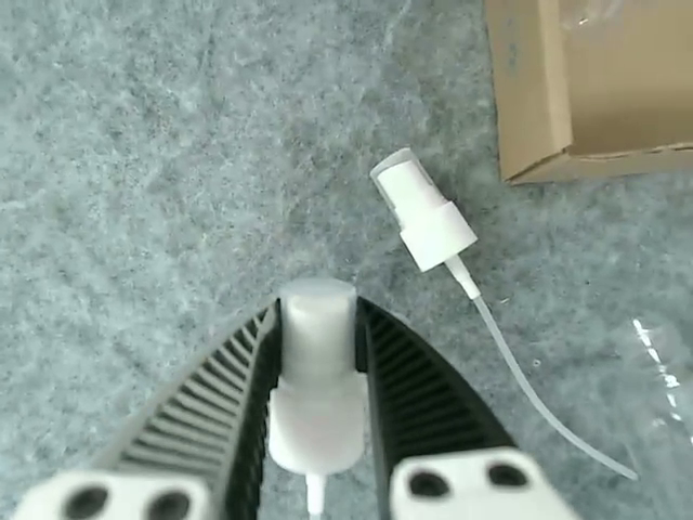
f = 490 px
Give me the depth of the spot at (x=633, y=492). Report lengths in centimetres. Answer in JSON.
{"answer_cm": 18.0}

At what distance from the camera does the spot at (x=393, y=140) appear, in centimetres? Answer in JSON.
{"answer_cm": 19.3}

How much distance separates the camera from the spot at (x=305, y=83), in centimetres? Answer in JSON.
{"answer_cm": 19.7}

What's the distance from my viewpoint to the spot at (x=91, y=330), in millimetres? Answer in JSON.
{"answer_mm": 195}

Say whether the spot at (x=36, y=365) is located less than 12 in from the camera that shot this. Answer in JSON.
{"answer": true}

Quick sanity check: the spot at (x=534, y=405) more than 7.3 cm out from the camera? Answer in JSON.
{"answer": true}

